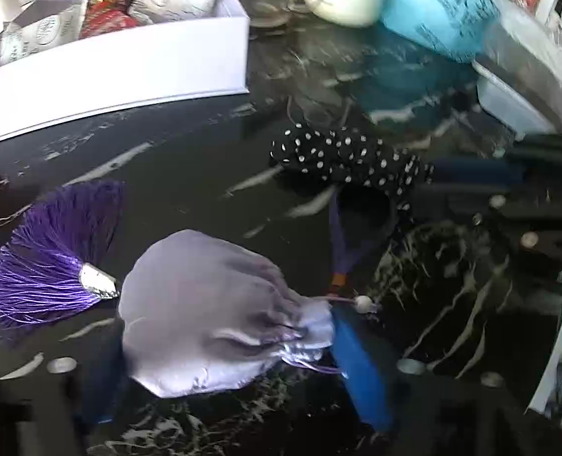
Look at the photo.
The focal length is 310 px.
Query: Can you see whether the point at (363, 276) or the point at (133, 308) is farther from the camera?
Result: point at (363, 276)
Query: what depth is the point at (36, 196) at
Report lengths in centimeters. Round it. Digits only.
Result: 14
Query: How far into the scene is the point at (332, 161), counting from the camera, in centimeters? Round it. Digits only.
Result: 16
